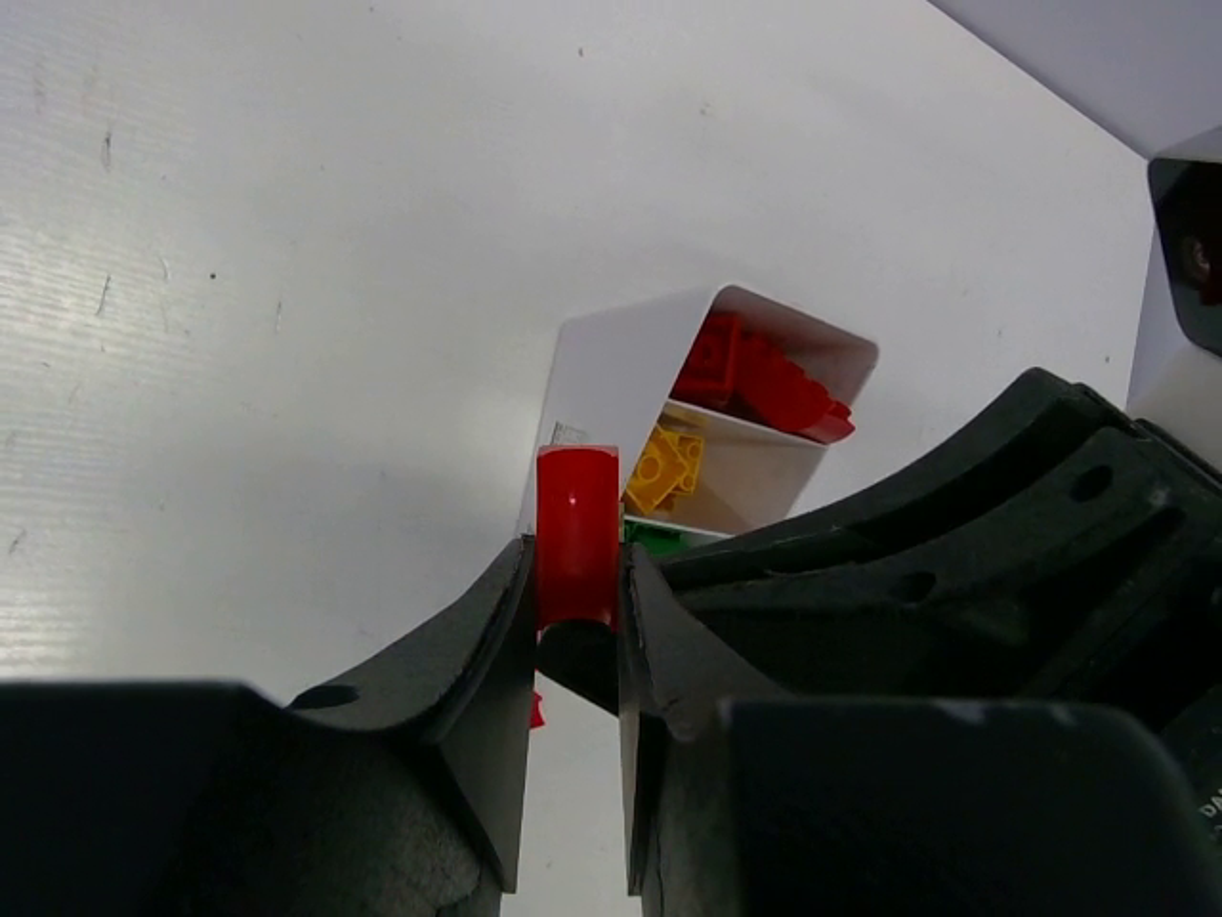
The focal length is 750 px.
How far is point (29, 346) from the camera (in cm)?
28.5
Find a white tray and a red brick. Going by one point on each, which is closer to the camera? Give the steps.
White tray: pixel (613, 383), depth ≈ 33.4 cm
Red brick: pixel (577, 526), depth ≈ 14.2 cm
Depths: 14.2 < 33.4
Closer to the camera: red brick
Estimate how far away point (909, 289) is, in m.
0.53
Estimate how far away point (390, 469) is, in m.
0.36
